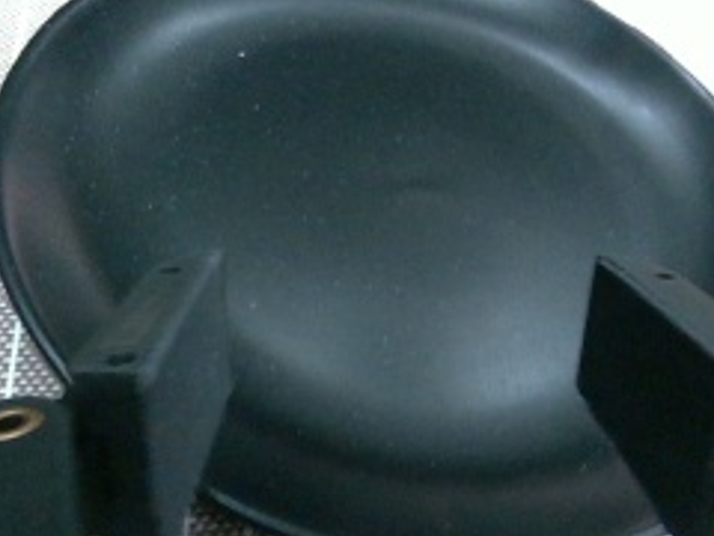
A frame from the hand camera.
Operator: Which one is closer up, the spot at pixel 325,1 or the black plate located at 388,203?
Robot: The black plate located at 388,203
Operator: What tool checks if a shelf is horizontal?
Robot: A spirit level.
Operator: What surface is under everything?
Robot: A light woven or textured mat.
Operator: Estimate how far the black plate located at 388,203 lies from the spot at pixel 177,1 in the physical scene. Use cm. A rough figure will do.
Robot: 9 centimetres
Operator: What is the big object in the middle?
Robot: It is a round, dark plate or shallow dish.
Operator: How far is the spot at pixel 650,531 from the spot at pixel 655,397? Use cm. A rough figure will do.
Robot: 6 centimetres
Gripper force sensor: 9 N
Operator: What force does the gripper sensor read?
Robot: The gripper force sensor reads 9 N.
Operator: What's the depth to the spot at pixel 177,1? Use cm. A rough figure will do.
Robot: 20 centimetres
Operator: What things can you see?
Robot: A dark round plate, two gripper fingers and a textured mat.
